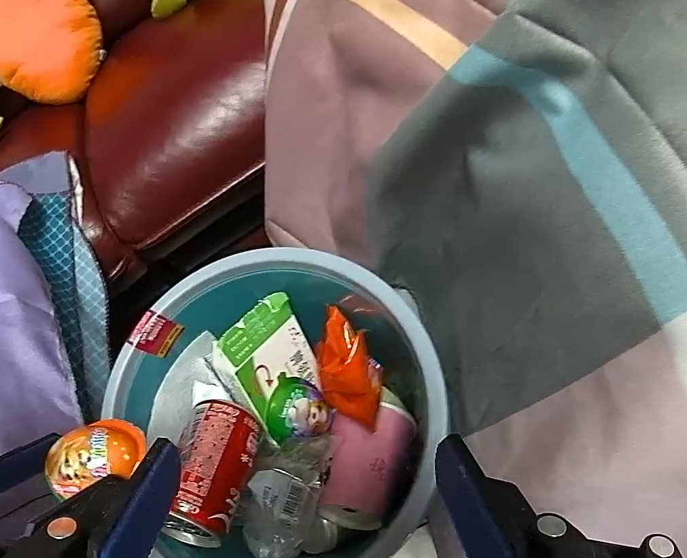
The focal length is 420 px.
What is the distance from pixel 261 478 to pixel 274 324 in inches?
4.40

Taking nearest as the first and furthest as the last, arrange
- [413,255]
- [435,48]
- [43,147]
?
[435,48], [413,255], [43,147]

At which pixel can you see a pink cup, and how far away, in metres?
(370, 463), 0.275 metres

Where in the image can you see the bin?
(425,368)

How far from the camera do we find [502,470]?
0.160 meters

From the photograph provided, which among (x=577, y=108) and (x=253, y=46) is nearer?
(x=577, y=108)

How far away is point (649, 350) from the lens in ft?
0.285

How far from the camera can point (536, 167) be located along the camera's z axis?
12.7 centimetres

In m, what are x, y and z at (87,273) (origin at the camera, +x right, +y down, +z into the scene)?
(-0.280, -0.014, 0.401)

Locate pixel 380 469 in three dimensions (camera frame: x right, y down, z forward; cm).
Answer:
(2.8, 13.3, 27.3)

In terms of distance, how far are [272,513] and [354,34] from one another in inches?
11.58

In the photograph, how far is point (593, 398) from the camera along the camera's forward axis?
10.8cm

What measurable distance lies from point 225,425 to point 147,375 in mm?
84

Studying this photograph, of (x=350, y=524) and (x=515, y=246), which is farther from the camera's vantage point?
(x=350, y=524)

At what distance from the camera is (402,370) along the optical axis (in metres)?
0.280

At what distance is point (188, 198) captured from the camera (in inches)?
17.76

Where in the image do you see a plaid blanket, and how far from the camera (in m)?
[588,171], 0.105 m

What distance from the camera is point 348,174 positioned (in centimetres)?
24.4

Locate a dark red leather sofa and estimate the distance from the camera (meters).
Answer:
(173, 123), 0.440 meters

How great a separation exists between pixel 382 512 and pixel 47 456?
0.219m

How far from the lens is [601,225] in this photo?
0.101 meters

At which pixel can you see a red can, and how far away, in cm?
(214, 470), 22.9 cm

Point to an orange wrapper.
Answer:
[346,368]
